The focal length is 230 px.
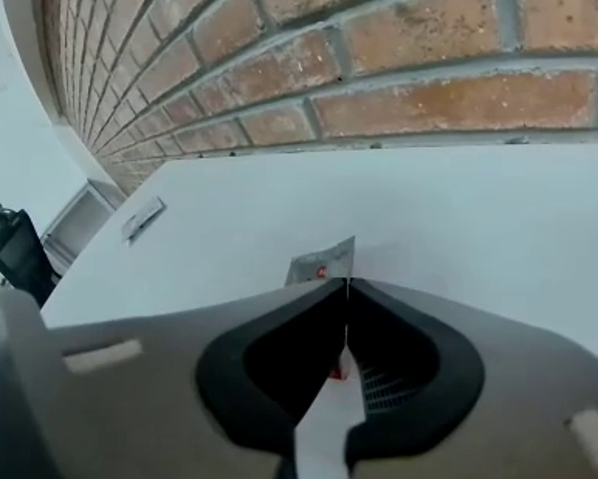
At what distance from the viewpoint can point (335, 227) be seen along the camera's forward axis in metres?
0.178

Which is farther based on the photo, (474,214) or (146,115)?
(146,115)

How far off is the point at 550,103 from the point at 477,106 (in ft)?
0.176

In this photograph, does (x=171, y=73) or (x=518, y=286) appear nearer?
(x=518, y=286)

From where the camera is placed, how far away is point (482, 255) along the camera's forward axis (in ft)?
0.362

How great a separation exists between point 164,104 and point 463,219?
0.463 metres

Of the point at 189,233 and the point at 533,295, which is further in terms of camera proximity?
the point at 189,233

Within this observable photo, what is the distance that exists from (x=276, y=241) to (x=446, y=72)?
0.186m

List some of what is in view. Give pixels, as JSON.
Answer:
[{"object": "packet", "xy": [323, 259]}]

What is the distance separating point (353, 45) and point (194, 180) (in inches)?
12.79

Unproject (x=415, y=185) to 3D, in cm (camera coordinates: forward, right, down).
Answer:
(15.7, 8.8, -3.8)

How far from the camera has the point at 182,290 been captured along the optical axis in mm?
225

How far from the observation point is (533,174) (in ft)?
0.346

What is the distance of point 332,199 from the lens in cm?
19.5

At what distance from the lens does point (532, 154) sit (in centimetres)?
10.9

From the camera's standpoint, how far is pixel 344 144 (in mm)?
217

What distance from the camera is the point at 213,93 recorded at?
0.257 meters

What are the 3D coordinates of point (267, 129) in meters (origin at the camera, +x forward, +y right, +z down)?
(0.260, -0.042, -0.128)
